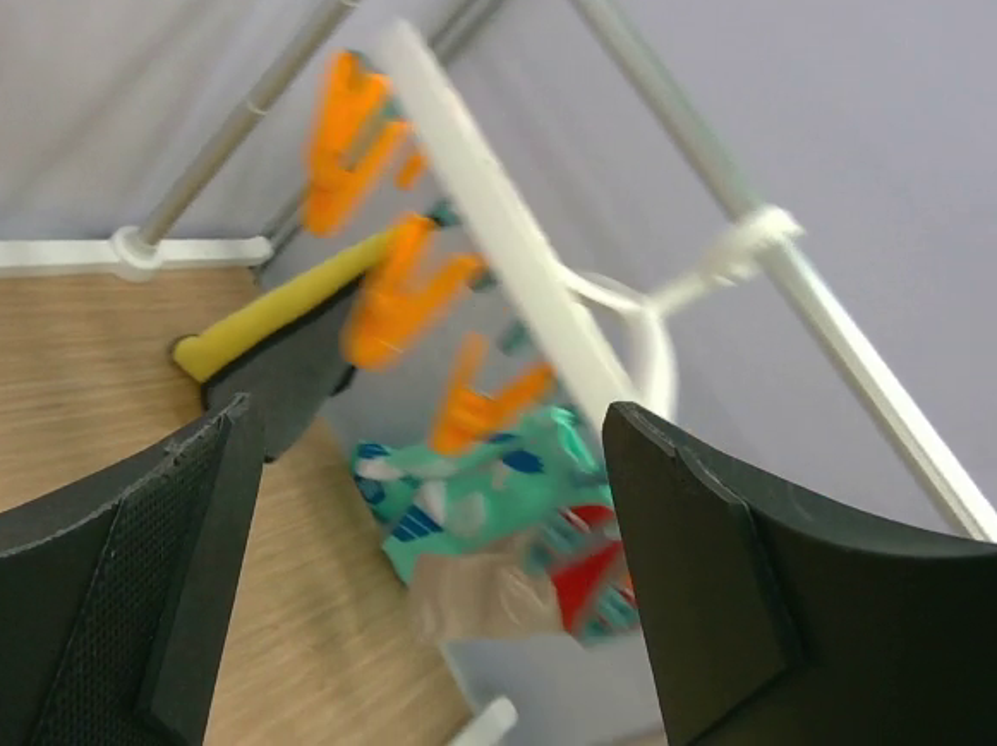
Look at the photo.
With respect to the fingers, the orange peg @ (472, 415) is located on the right.
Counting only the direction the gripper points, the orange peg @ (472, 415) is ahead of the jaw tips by 64 mm.
